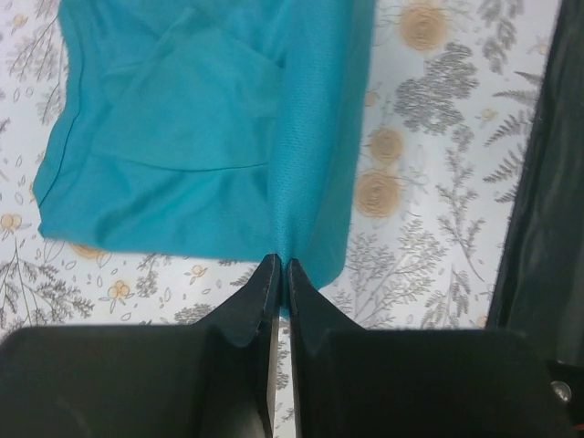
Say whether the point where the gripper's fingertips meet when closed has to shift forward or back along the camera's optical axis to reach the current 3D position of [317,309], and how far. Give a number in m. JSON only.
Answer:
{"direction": "back", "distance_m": 0.059}

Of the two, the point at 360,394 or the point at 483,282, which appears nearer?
the point at 360,394

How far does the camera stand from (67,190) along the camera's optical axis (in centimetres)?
28.8

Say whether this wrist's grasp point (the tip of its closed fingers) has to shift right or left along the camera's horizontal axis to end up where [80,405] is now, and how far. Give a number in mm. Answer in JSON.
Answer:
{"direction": "left", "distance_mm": 16}

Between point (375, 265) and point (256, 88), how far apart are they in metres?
0.172

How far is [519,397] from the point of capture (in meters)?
0.030

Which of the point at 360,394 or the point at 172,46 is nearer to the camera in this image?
the point at 360,394

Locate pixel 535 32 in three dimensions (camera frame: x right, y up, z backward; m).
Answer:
(0.212, 0.161, -0.299)

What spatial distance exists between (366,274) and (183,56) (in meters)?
0.231

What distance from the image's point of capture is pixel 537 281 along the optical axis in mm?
294

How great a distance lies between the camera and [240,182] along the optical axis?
0.283 meters

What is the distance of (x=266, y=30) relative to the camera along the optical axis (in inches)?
11.29

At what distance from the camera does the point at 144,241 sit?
11.44 inches

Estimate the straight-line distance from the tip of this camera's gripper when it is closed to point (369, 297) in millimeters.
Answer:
166

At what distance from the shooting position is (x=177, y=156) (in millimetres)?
282

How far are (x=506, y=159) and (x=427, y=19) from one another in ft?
0.443

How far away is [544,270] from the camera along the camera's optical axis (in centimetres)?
29.4

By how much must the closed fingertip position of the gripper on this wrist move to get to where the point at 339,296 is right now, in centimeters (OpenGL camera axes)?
(4.6, -4.2, -14.3)

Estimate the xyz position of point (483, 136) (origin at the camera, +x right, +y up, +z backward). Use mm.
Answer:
(166, 72, -297)

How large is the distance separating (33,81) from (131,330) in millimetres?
352

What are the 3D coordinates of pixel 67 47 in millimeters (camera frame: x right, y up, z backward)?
(-182, 146, -296)

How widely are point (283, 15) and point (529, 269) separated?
0.950 ft

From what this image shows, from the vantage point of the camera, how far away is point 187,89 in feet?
0.944

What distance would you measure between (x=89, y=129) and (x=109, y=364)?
12.09 inches

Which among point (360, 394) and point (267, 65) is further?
point (267, 65)
